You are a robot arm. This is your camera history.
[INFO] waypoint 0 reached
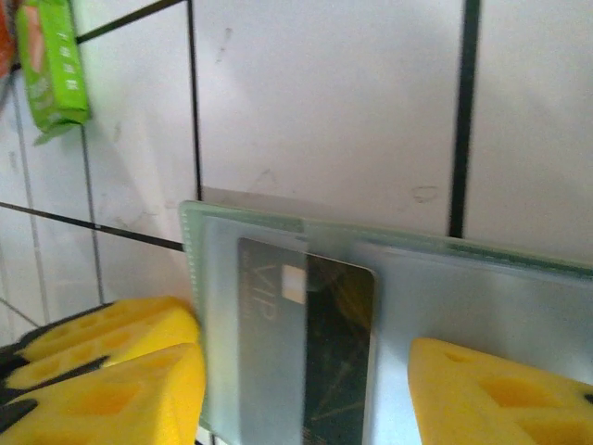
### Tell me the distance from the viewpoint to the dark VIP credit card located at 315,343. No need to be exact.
around 12 cm

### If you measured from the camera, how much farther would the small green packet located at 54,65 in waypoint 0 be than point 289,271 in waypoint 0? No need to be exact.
around 6 cm

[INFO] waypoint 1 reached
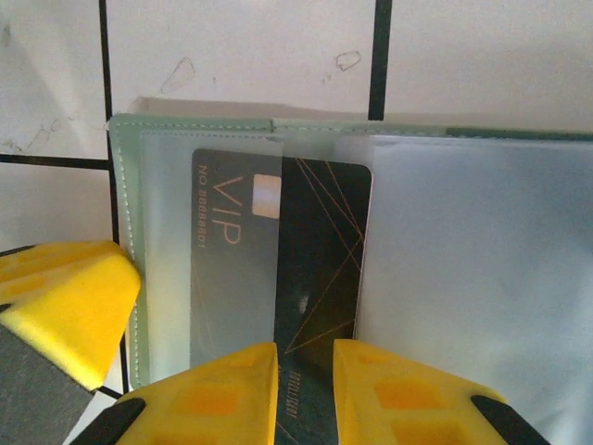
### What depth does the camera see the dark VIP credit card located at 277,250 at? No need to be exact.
around 10 cm

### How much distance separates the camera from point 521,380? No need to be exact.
around 8 cm

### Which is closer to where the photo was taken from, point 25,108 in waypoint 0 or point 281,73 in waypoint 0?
point 281,73 in waypoint 0

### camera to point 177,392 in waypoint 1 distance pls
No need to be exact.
around 7 cm

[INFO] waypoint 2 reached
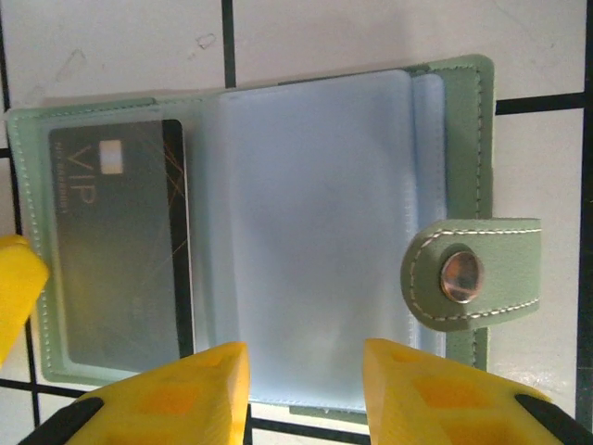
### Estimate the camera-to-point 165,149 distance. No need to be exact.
around 11 cm

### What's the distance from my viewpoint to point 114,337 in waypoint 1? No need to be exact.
around 11 cm

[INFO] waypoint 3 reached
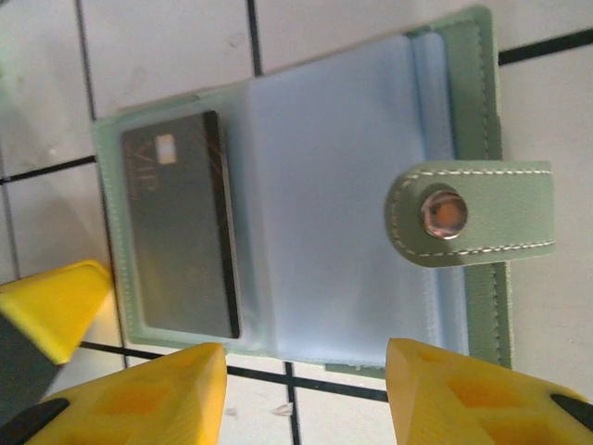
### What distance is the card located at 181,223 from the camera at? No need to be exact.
around 14 cm

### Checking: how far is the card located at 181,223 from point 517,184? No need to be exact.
around 11 cm

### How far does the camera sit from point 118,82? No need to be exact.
around 17 cm

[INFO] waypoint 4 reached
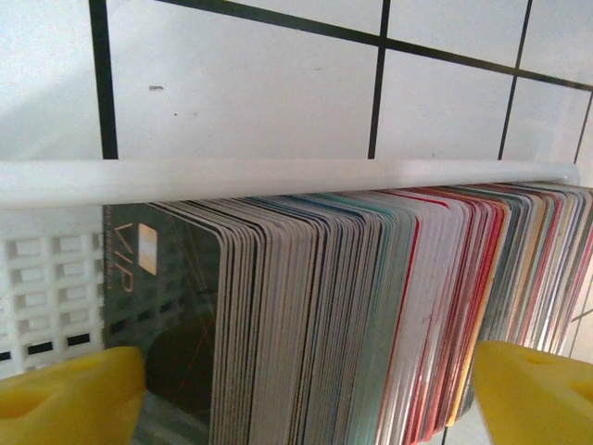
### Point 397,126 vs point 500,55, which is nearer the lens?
point 397,126

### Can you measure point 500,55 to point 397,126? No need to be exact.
around 8 cm

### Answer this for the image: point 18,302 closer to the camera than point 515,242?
yes

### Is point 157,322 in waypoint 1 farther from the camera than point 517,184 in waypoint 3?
yes

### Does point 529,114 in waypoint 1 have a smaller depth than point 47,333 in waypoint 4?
yes

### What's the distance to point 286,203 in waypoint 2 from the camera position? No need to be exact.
around 11 cm

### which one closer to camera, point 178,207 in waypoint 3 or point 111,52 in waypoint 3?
point 178,207 in waypoint 3

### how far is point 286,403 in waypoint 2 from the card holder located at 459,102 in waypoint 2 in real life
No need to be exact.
around 10 cm

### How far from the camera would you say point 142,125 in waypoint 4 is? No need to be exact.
around 10 cm

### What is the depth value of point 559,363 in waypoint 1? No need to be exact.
around 7 cm

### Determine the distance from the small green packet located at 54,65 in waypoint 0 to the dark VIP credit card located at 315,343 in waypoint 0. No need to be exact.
around 18 cm

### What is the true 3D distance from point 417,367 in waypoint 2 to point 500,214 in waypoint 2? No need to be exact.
around 5 cm

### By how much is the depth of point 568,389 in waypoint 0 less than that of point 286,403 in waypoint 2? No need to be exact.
5 cm

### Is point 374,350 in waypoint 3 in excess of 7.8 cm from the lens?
yes

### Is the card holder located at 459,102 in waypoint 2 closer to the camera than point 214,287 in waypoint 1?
yes

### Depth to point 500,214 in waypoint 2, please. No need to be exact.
around 10 cm

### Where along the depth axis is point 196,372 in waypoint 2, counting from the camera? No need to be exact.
around 7 cm

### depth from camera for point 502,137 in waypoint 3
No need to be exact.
around 10 cm

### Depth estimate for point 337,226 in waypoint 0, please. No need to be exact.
around 11 cm

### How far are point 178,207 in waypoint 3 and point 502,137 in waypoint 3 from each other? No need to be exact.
around 11 cm

